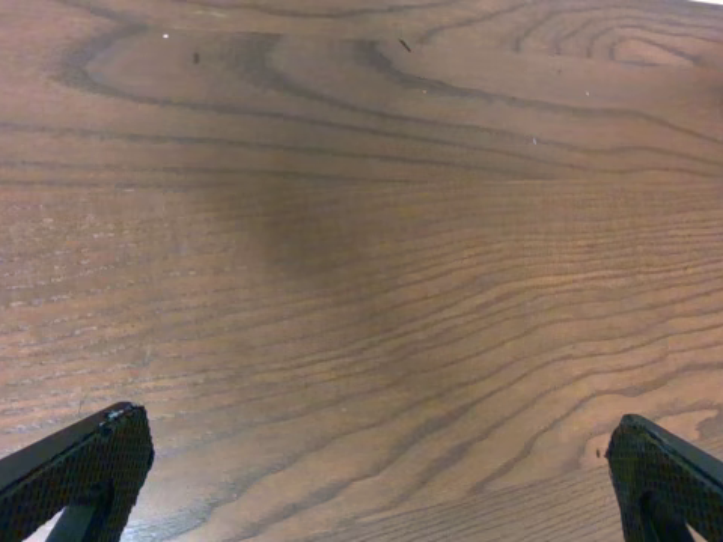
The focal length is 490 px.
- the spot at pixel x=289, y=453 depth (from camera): 10.2 inches
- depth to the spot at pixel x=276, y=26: 11.8 inches
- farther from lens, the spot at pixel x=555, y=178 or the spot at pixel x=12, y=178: the spot at pixel x=555, y=178
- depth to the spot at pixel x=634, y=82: 14.8 inches
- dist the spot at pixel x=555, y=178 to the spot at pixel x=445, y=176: 3.4 inches
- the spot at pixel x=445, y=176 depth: 12.3 inches
